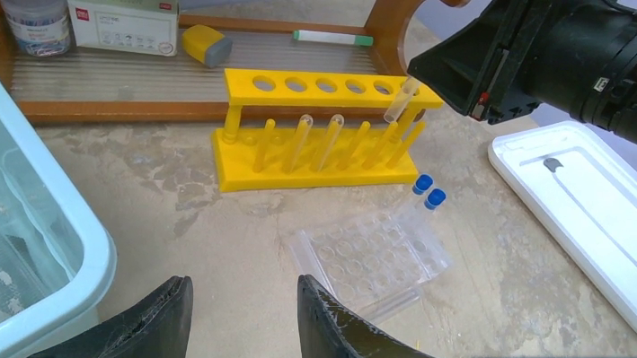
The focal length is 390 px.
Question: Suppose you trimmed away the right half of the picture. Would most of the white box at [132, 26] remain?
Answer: yes

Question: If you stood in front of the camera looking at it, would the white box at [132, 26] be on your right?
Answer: yes

